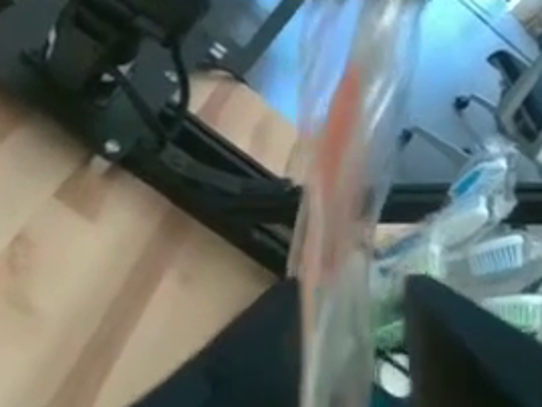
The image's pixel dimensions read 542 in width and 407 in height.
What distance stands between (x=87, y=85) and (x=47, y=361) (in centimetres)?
18.3

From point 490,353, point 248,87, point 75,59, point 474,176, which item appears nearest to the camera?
point 490,353

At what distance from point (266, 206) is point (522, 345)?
0.384 m

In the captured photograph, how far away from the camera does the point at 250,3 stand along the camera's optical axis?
2.322m

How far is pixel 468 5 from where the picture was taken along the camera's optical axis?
146.16 inches

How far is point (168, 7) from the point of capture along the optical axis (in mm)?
379

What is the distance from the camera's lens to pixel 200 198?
47.1 centimetres

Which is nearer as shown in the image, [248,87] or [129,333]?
[129,333]

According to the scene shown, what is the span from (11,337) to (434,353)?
312 mm

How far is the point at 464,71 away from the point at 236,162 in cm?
291.4

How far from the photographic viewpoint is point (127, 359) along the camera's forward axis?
38.0 centimetres

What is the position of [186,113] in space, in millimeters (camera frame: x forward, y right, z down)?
(507, -65, -69)

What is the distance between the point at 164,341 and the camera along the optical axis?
1.314 feet

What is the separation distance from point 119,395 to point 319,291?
0.972 feet

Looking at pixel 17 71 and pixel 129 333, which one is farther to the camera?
pixel 17 71

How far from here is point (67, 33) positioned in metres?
0.416

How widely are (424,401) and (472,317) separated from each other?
0.013 m

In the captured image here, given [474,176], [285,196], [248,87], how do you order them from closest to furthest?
1. [474,176]
2. [285,196]
3. [248,87]

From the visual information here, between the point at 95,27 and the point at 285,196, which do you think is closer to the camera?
the point at 95,27

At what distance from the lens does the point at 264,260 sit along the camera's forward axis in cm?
48.3

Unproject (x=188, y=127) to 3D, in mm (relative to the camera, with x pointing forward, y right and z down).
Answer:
(504, -63, -58)

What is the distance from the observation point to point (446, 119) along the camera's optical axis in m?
2.800

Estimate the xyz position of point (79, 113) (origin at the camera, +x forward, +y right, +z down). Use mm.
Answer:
(440, -127, -60)
